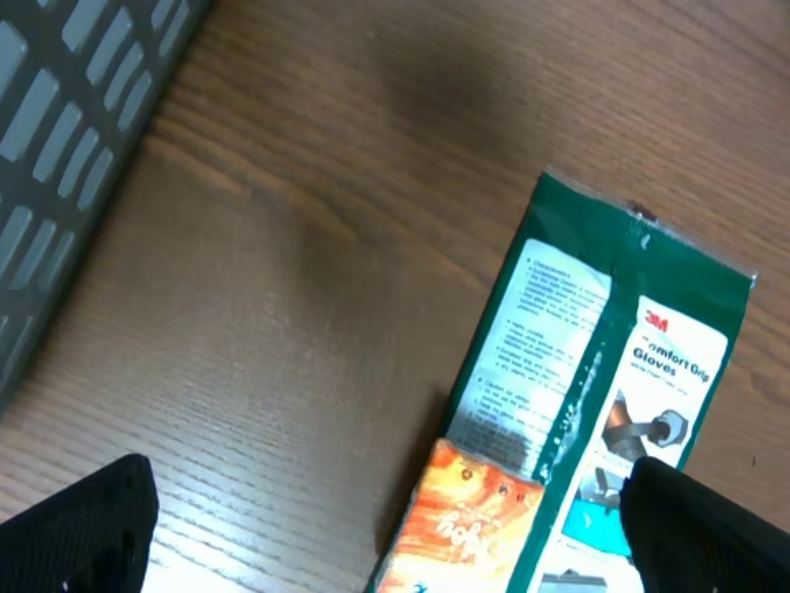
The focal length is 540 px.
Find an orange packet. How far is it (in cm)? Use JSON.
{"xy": [474, 504], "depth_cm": 23.4}
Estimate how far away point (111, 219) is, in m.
0.262
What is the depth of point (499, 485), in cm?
23.6
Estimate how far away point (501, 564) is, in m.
0.232
